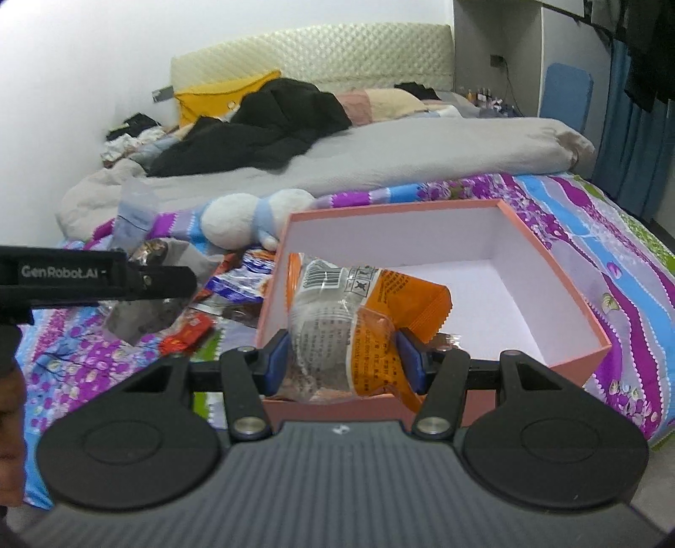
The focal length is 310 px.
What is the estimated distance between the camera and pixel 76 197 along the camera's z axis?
734 millimetres

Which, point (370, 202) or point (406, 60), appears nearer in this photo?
point (370, 202)

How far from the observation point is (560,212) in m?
0.607

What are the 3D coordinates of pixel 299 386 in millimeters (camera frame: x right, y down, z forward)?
(-19, 55, 129)

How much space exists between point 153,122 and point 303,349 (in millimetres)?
2242

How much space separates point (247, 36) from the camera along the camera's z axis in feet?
4.981

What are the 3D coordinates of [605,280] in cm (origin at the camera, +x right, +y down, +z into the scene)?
(43.1, 3.1, 38.1)

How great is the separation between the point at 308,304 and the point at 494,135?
91.1 cm

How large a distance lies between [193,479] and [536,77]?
214.6 cm

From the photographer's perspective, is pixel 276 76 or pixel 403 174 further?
pixel 276 76

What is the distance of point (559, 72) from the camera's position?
119.6cm

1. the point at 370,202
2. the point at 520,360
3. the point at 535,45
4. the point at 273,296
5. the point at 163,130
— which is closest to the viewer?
the point at 520,360

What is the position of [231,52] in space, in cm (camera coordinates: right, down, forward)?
(-67.3, -127.1, 150.9)

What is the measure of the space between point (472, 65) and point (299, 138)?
157.9 cm

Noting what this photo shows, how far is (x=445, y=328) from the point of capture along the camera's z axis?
40.8 centimetres

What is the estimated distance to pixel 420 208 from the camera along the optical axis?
1.498 ft

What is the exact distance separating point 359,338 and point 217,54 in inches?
80.45

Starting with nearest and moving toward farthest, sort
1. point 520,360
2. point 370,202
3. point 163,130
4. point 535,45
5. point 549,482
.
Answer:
point 549,482 → point 520,360 → point 370,202 → point 535,45 → point 163,130

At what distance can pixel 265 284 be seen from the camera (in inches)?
17.91

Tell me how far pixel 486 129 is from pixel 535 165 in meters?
0.196

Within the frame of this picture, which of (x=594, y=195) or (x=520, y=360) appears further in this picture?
(x=594, y=195)

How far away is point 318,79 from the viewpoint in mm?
1671

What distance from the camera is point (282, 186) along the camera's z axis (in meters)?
0.708
